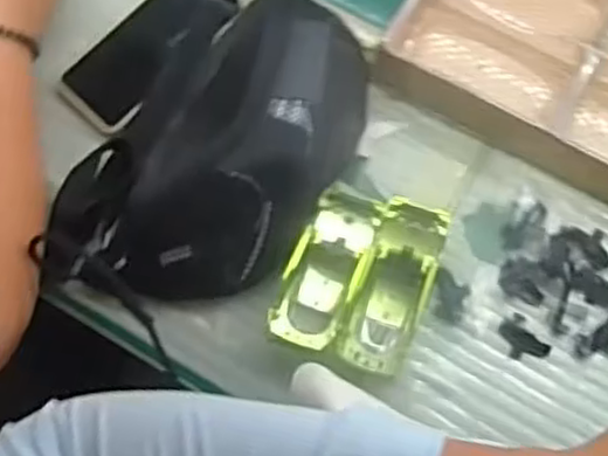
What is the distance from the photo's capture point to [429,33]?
2.313 feet

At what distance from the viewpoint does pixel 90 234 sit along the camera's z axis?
67.2 centimetres

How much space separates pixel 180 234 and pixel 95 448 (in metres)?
0.35

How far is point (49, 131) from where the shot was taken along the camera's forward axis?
2.287 feet

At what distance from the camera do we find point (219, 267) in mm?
671

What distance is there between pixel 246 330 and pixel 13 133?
24.0cm

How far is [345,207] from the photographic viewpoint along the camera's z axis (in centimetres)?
68.0

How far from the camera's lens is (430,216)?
0.65 metres

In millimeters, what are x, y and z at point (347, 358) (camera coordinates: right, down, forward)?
(33, 98, 632)

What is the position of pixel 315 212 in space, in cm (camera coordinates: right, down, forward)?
(0.9, -1.3, 66.9)

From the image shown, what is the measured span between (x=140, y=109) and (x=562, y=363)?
398mm

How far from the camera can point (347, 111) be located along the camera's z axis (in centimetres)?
66.6

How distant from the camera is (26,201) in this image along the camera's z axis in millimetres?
657

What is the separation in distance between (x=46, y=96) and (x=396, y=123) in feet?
0.97

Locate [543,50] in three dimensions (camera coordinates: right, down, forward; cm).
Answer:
(19.6, -14.5, 67.8)

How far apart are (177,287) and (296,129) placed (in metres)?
0.16

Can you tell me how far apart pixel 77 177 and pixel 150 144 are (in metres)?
0.06

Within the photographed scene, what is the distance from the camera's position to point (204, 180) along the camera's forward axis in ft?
2.16
